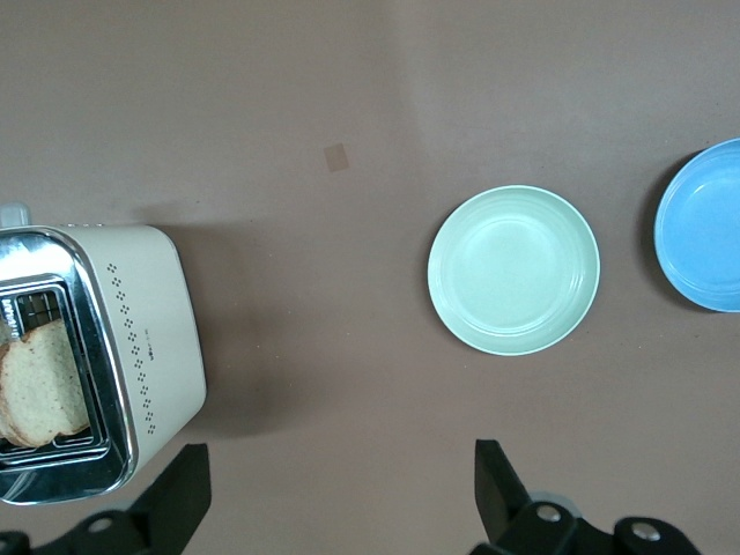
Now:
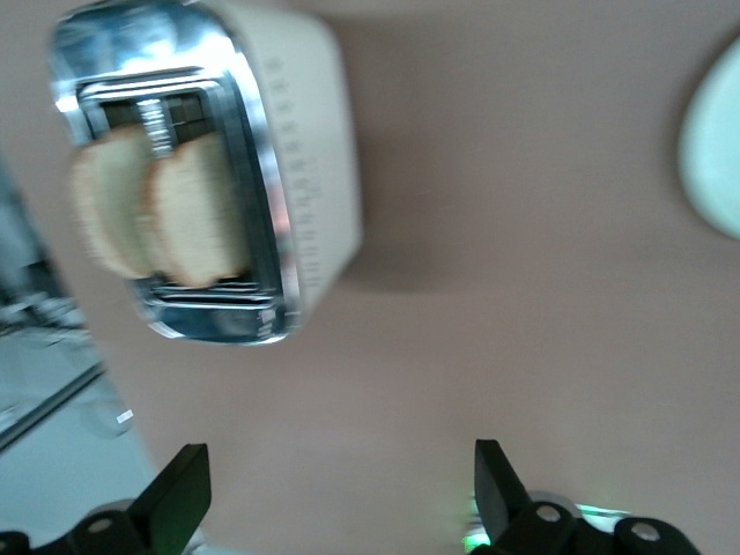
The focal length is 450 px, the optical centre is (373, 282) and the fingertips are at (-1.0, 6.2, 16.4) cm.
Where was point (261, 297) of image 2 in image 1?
[100, 449]
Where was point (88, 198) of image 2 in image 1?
out of view
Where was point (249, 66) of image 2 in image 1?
[86, 272]
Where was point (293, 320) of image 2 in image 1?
[130, 466]
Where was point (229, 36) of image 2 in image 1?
[70, 253]
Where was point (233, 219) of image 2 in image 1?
[74, 384]
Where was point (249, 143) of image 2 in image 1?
[89, 325]
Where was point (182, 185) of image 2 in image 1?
[25, 361]
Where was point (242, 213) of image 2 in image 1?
[81, 379]
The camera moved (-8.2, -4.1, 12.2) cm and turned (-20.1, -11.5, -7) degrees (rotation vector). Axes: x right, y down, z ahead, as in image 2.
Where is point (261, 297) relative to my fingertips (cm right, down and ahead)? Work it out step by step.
In image 1: (100, 449)
Lens distortion: too large to triangulate
Depth ≈ 34.2 cm
Right of the camera = (x - centre x) · depth / focal length = (261 - 373) · 34.2 / 450 = -8.5 cm
Down from the camera = (y - centre y) · depth / focal length = (297 - 282) · 34.2 / 450 = 1.1 cm
Offset = (right, down, depth) - fingertips = (-8.5, 1.1, 34.2) - (-1.0, 6.2, 16.4) = (-7.5, -5.1, 17.8) cm
If I closed now, would that point be between the fingertips? no
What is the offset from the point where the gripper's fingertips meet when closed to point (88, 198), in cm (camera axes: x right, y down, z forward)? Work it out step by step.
In image 1: out of view, so can't triangulate
Depth ≈ 28.0 cm
Right of the camera ≈ -18.0 cm
Down from the camera ≈ -5.3 cm
Offset = (right, down, depth) - fingertips = (-18.0, -5.3, 28.0) - (-1.0, 6.2, 16.4) = (-17.0, -11.5, 11.6) cm
If I closed now, would that point be between the fingertips? no
